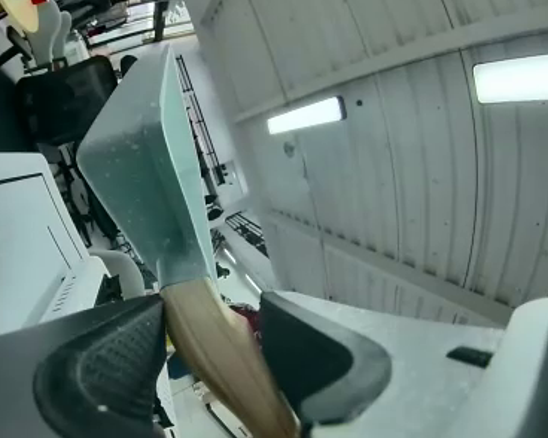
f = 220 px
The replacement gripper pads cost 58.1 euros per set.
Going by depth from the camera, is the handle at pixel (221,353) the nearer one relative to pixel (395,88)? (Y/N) Y
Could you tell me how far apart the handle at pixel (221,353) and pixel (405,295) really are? 289.8 cm
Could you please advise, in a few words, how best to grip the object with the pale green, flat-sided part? Firmly, by its brown handle
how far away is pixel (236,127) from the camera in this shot 358.7 cm
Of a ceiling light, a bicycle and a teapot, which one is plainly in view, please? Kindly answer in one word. Light
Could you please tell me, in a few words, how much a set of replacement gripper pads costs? 58.1 euros per set
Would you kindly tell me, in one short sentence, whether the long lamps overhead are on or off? The lamps overhead are on.
